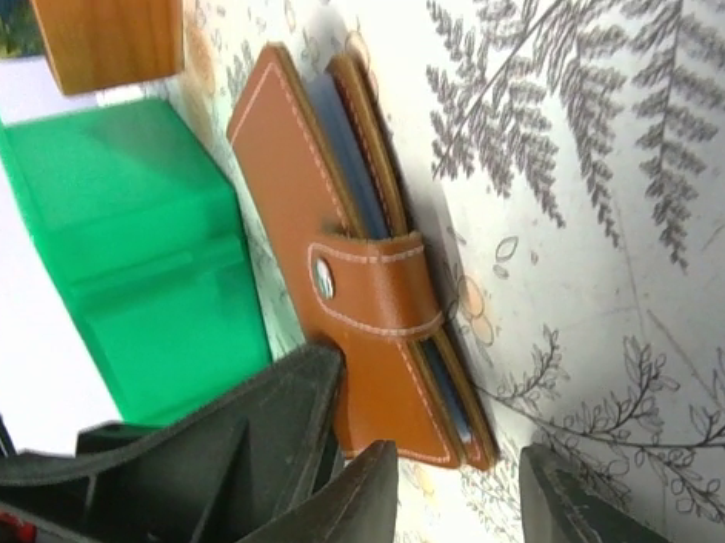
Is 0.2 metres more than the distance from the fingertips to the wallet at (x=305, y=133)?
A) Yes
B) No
A
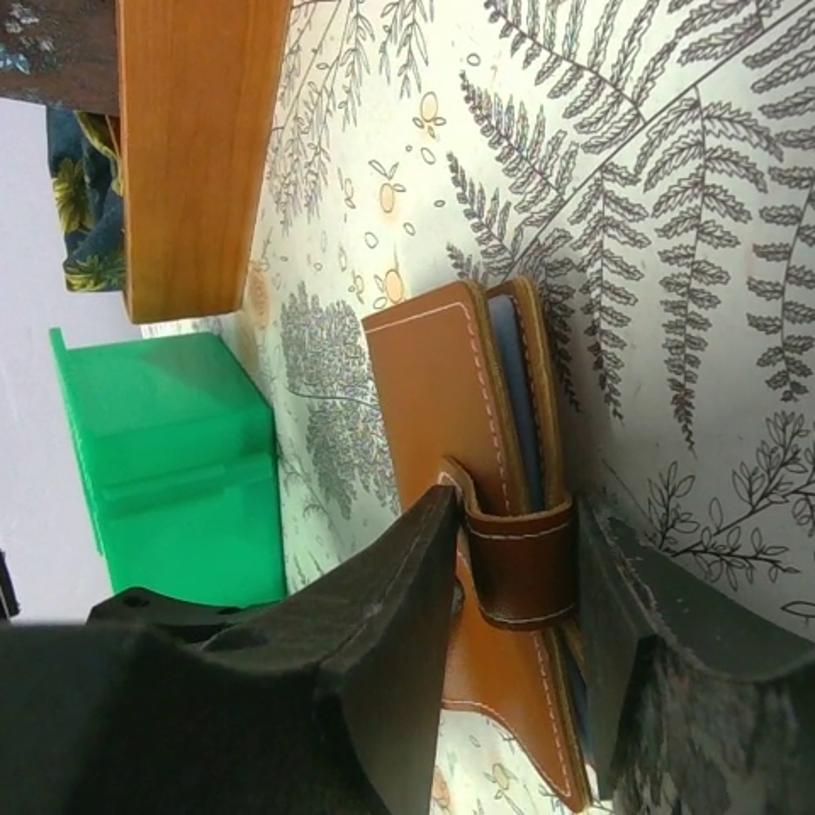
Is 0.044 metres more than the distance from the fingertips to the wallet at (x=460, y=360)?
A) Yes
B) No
A
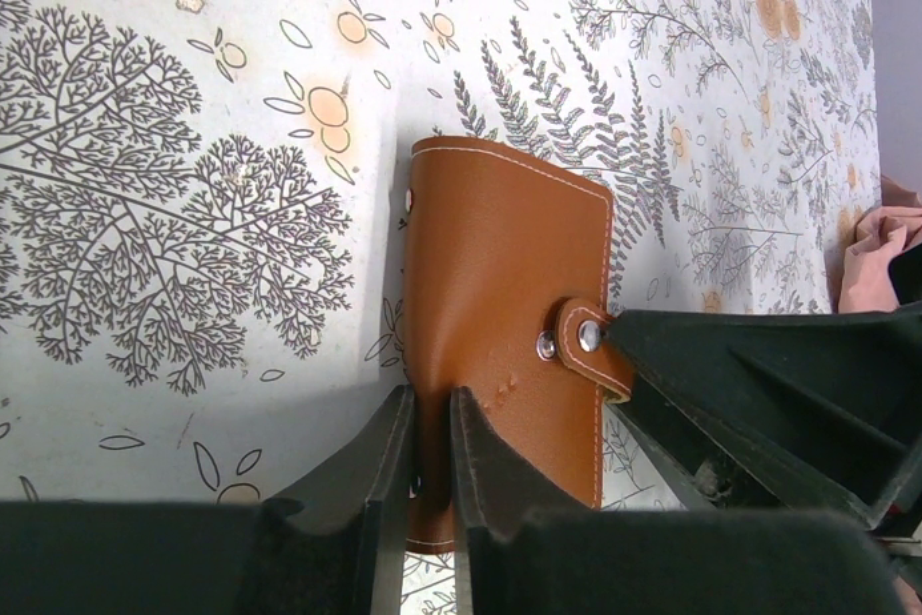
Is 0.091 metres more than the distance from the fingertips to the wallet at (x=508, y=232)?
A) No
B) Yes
B
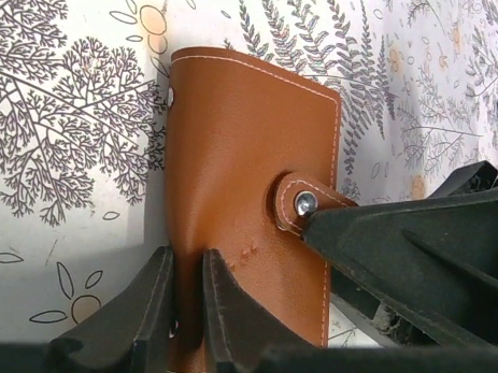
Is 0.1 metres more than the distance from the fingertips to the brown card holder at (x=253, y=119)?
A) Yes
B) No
A
